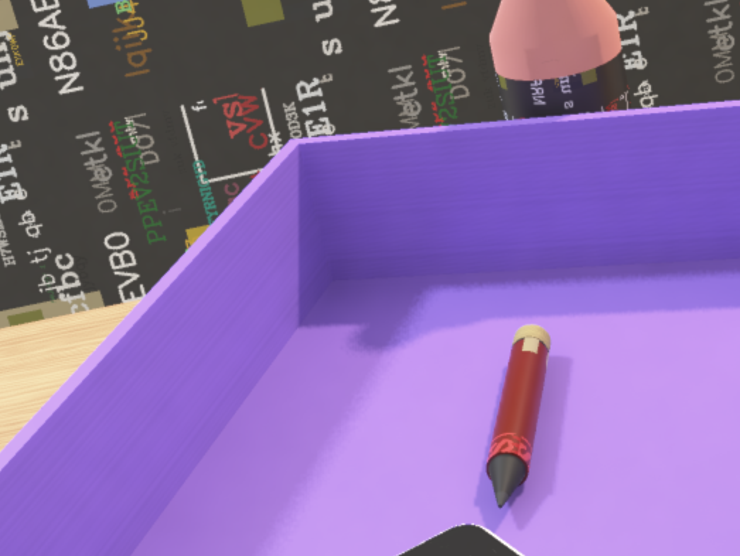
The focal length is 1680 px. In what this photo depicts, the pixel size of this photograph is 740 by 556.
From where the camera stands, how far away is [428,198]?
2.547 feet

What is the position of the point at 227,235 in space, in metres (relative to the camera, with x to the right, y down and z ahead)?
(-0.061, -0.018, 0.712)

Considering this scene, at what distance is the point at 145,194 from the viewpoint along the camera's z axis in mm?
1206

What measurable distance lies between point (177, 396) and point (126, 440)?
0.043m

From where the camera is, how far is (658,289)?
730 millimetres

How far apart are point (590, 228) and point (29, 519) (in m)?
0.304

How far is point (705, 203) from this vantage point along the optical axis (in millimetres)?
733

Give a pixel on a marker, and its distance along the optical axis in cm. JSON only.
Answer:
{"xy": [518, 412], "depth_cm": 62.9}

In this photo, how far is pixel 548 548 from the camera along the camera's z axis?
0.572m

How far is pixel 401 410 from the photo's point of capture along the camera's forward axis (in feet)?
2.236

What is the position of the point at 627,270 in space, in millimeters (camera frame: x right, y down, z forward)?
(116, -3, 753)

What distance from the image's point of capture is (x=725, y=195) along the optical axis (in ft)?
2.390

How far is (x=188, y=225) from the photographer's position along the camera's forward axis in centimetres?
121.7
